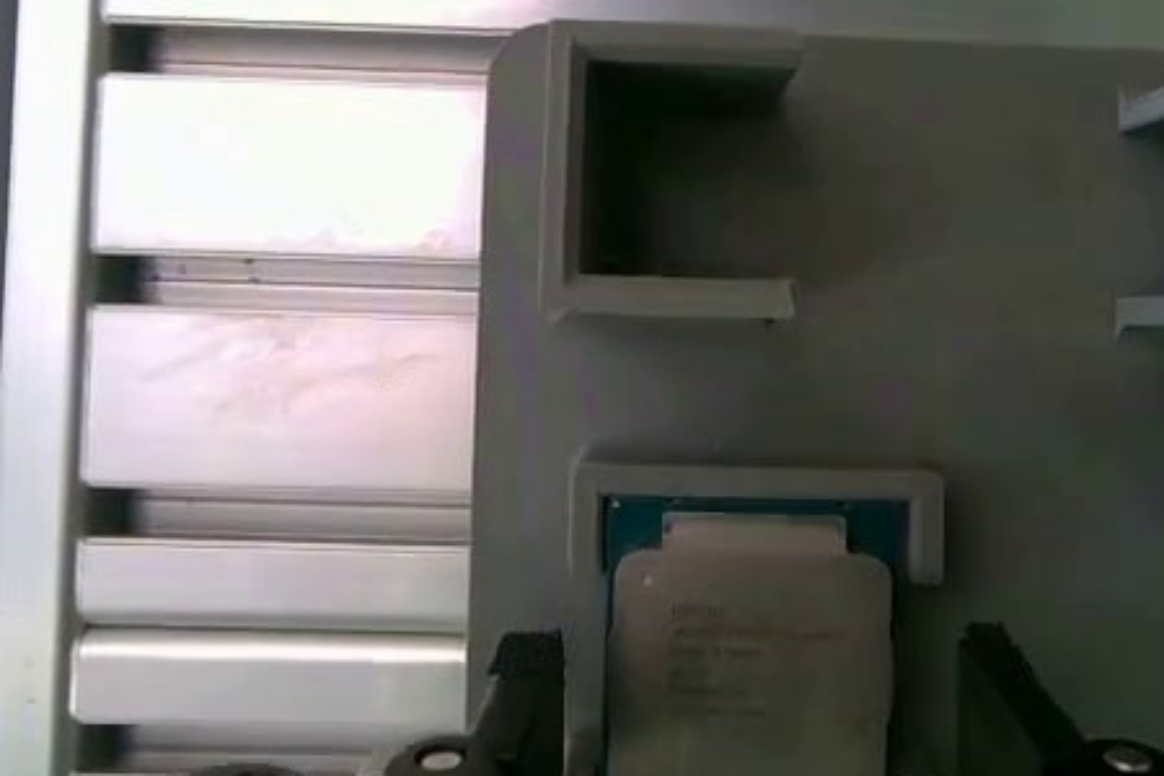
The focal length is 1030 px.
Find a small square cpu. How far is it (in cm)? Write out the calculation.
Location: (741, 585)
Edge pixels: (580, 658), (893, 670)
Size in pixels = √((893 − 580)² + (670 − 658)²) = 313 px
True size ≈ 4.8 cm
Depth = focal length × true size ÷ size in pixels = 1030 × 4.8 ÷ 313 = 15.8 cm
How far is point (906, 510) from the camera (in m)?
0.161
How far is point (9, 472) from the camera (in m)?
0.173
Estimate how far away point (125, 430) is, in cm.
17.4
